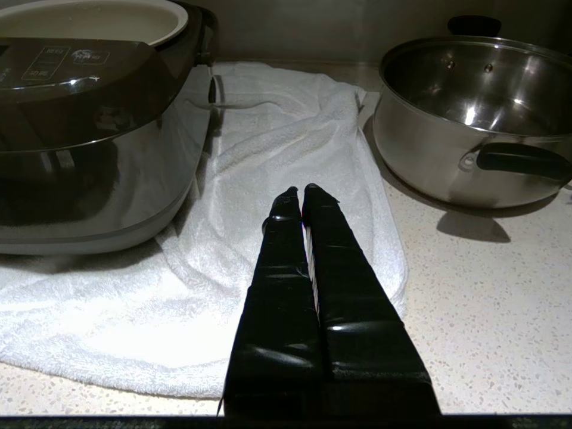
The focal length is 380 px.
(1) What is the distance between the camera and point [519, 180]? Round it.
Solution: 0.41 meters
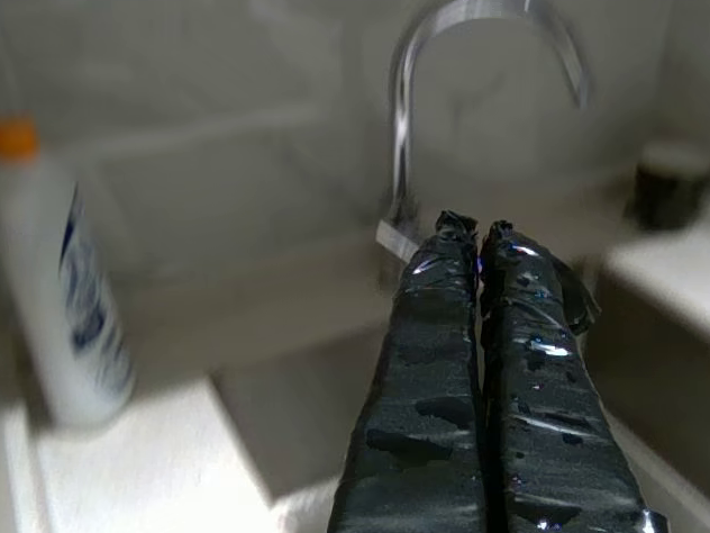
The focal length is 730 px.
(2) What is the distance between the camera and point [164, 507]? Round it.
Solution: 0.59 meters
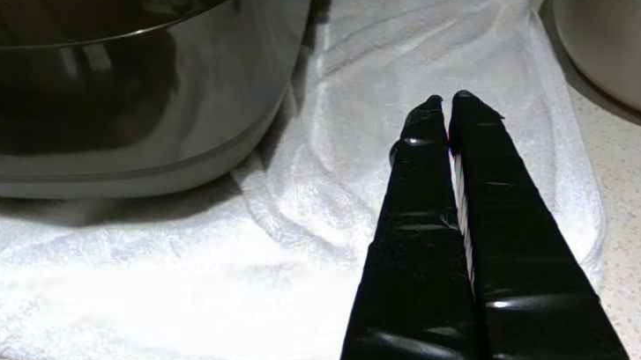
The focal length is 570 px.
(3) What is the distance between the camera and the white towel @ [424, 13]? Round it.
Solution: 0.51 meters
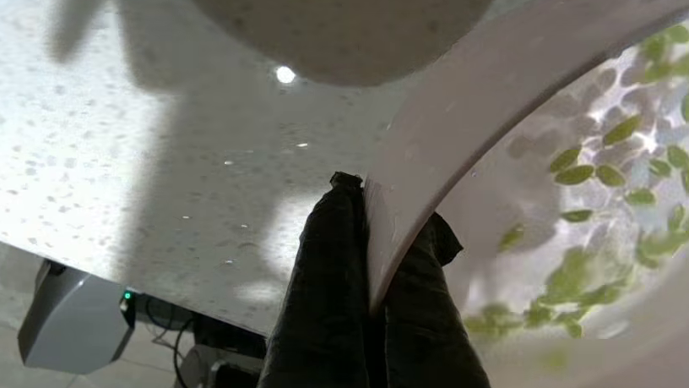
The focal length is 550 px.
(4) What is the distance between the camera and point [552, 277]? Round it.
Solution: 0.17 meters
